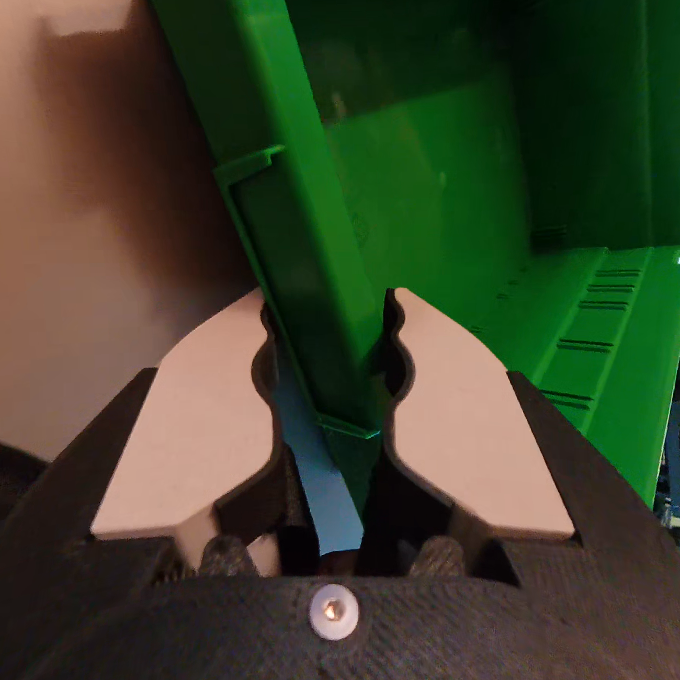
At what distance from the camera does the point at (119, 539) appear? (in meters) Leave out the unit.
0.062
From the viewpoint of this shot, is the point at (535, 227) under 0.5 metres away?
Yes
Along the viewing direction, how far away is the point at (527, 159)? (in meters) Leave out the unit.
0.308
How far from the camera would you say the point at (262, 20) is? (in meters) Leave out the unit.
0.080
